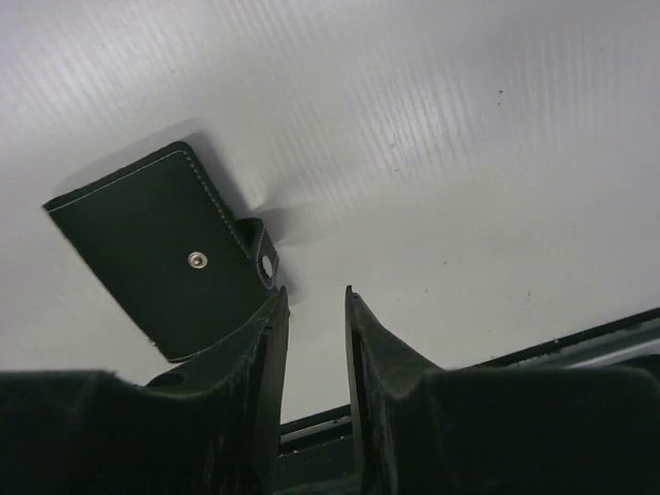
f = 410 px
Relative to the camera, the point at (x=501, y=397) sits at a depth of 3.3 centimetres.
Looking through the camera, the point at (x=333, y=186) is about 19.7 centimetres away.
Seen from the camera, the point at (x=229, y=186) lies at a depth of 19.4 centimetres.
